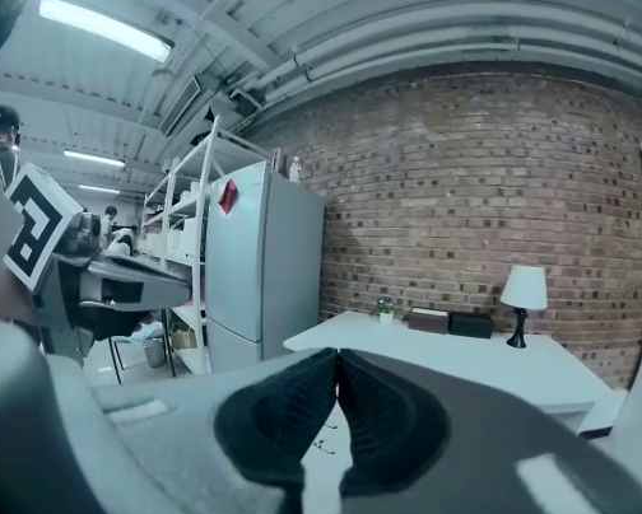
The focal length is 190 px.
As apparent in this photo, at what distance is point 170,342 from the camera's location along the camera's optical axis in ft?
4.567

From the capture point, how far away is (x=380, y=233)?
1138 millimetres

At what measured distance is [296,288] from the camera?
109.1 cm

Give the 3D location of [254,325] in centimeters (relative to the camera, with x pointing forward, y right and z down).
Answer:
(84.6, -30.8, 31.0)

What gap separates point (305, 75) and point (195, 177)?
1.406 m

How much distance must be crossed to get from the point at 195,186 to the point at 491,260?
1.993 metres

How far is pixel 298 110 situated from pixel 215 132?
2.900 ft

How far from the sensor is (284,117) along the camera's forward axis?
165.8cm

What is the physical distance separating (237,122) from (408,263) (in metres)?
2.266

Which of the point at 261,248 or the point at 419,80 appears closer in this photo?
the point at 261,248

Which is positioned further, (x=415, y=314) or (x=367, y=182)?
(x=367, y=182)

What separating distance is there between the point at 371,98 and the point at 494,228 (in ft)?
4.062

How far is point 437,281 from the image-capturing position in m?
0.947

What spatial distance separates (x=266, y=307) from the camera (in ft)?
2.981

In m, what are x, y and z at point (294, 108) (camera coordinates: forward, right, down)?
(1.587, -0.278, -1.422)

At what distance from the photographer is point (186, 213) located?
4.917ft

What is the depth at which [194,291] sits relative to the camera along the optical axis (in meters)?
1.098

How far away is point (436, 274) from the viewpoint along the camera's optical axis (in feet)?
3.127

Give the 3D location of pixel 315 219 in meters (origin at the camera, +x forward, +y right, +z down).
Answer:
(1.208, -0.038, -0.237)

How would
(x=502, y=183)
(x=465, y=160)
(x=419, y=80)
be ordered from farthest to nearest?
1. (x=419, y=80)
2. (x=465, y=160)
3. (x=502, y=183)

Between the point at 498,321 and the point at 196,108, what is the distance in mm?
3159

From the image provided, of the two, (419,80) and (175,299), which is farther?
(419,80)

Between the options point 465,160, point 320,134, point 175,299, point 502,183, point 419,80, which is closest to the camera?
point 175,299
